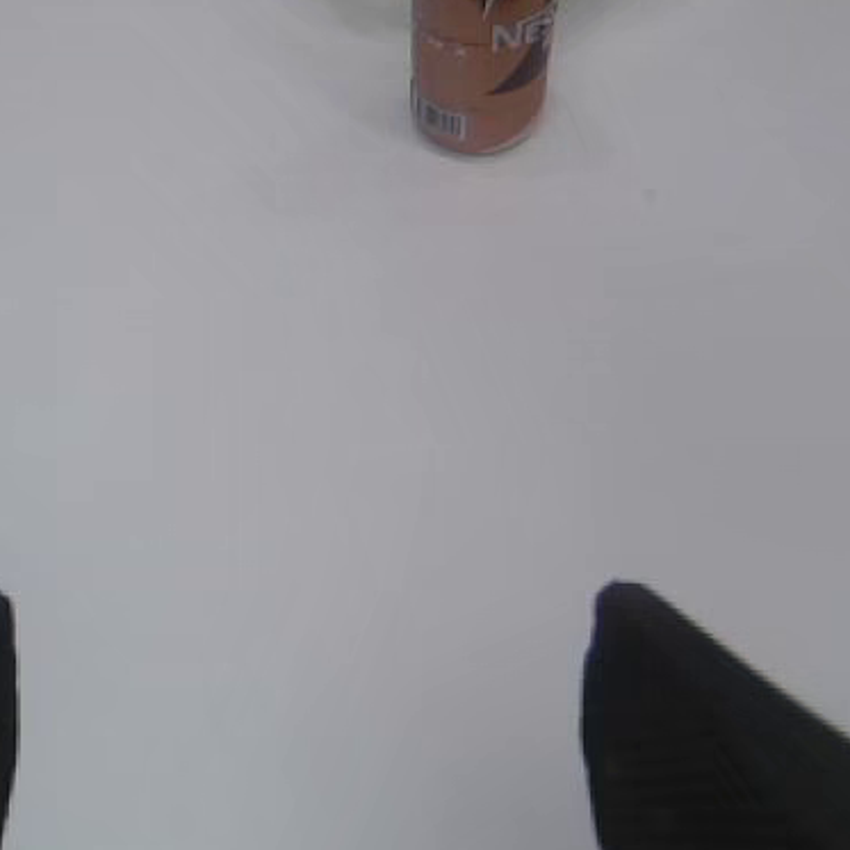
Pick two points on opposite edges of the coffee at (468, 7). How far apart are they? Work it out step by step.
Physical size ≈ 5.5 cm
Opposite edges: (412, 5), (556, 11)
Size in pixels = √((556 − 412)² + (11 − 5)²) = 144 px
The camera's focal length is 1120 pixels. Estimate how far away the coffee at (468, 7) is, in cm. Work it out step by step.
Distance from the camera = focal length × physical size / size in pixels = 1120 × 5.5 / 144 = 42.8 cm
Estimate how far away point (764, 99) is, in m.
0.486
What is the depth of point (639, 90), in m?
0.497
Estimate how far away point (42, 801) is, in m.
0.337
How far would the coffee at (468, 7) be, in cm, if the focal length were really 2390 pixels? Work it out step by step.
Distance from the camera = focal length × physical size / size in pixels = 2390 × 5.5 / 144 = 91.3 cm
